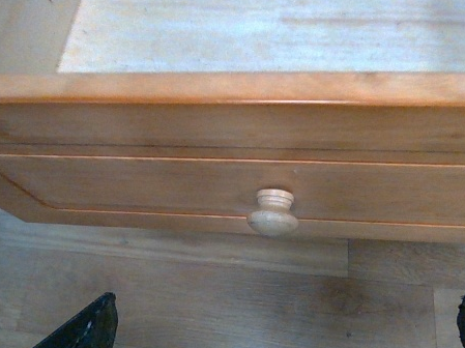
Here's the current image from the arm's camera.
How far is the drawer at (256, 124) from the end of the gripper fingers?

About 2.9 in

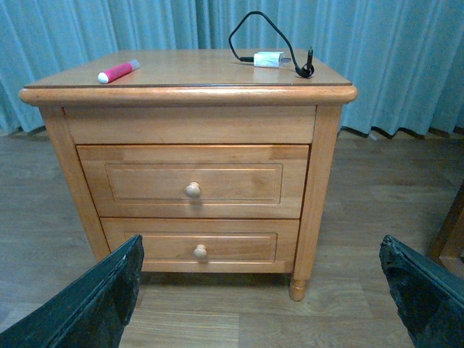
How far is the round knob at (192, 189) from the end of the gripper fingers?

About 14.9 in

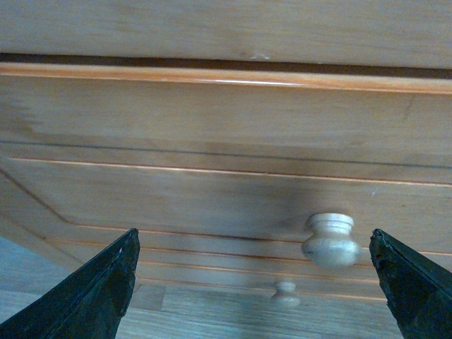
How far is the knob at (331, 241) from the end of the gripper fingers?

About 1.4 in

